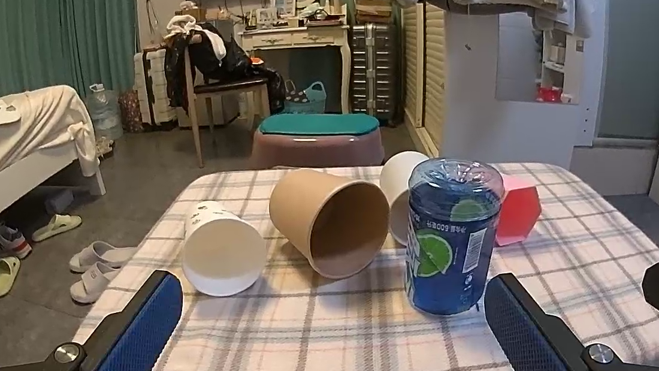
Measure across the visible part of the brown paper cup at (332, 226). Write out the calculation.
True span ≈ 11.1 cm
Edge pixels: (269, 213), (384, 238)
Apparent span = √((384 - 269)² + (238 - 213)²) = 118 px
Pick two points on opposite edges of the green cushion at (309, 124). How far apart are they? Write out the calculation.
True span ≈ 30.9 cm
Edge pixels: (260, 124), (378, 124)
Apparent span = 378 - 260 = 118 px
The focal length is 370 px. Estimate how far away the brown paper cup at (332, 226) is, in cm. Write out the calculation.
Distance = focal length · true span / apparent span = 370 · 11.1 / 118 = 34.8 cm
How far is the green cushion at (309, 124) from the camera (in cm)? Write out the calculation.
Distance = focal length · true span / apparent span = 370 · 30.9 / 118 = 96.9 cm
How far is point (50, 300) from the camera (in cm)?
90.8
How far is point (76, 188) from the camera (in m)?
1.593
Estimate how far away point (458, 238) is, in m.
0.238
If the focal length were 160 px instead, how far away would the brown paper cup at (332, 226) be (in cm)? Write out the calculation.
Distance = focal length · true span / apparent span = 160 · 11.1 / 118 = 15.1 cm
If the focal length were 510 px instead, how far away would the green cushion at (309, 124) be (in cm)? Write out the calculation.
Distance = focal length · true span / apparent span = 510 · 30.9 / 118 = 133.6 cm
